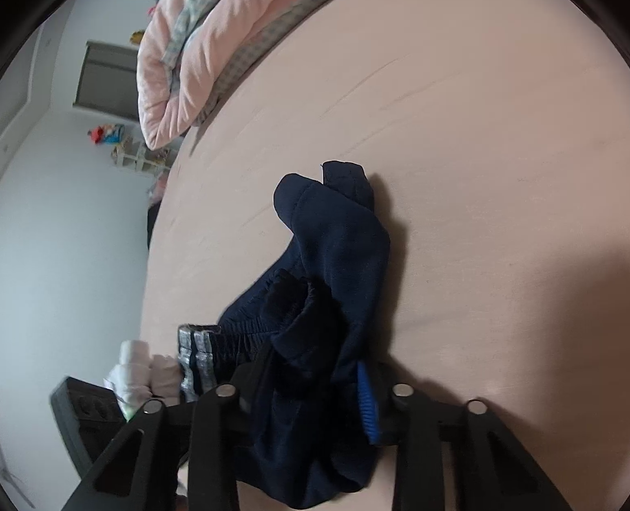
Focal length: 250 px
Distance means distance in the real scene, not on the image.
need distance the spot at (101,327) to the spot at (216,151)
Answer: 1995 millimetres
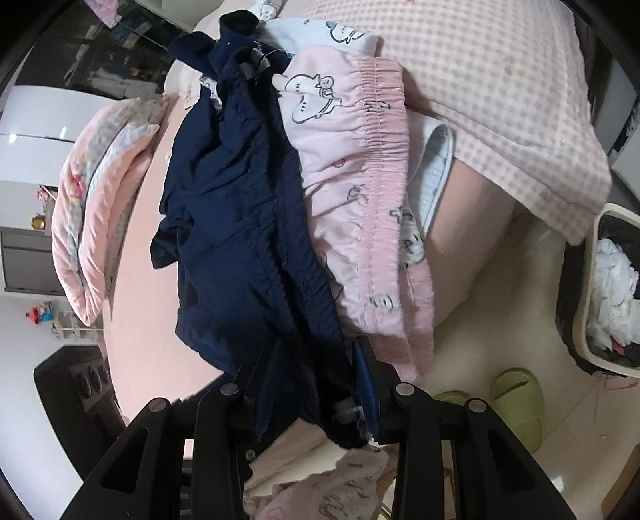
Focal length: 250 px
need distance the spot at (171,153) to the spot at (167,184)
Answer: 66 millimetres
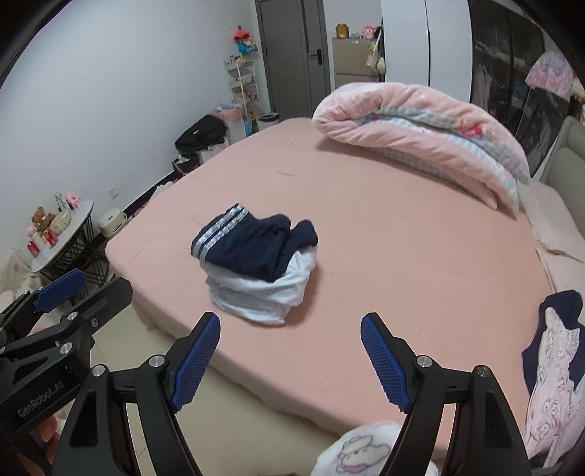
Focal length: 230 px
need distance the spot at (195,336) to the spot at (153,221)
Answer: 714 millimetres
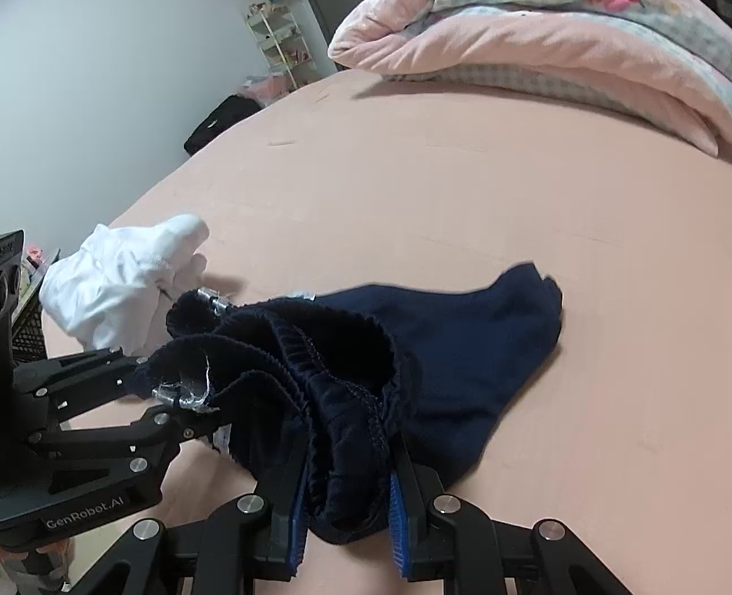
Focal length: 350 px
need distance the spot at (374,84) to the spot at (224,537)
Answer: 1007 millimetres
